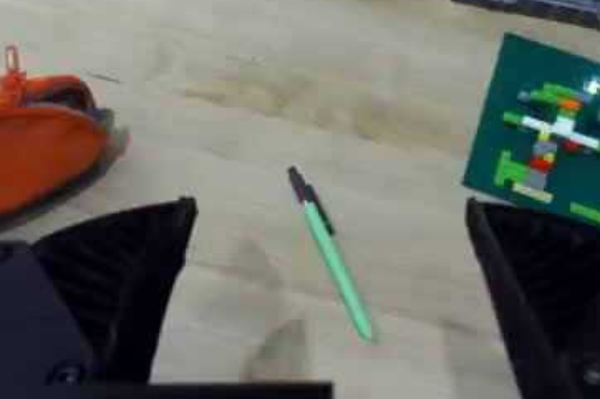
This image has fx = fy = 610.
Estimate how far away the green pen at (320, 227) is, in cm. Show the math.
Real size ≈ 14.6 cm
Edge pixels: (294, 167), (370, 339)
Apparent size = √((370 − 294)² + (339 − 167)²) = 188 px
Depth = focal length × real size ÷ apparent size = 610 × 14.6 ÷ 188 = 47.4 cm
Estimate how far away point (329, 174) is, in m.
0.495
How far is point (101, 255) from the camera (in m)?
0.148
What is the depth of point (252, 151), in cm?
49.8
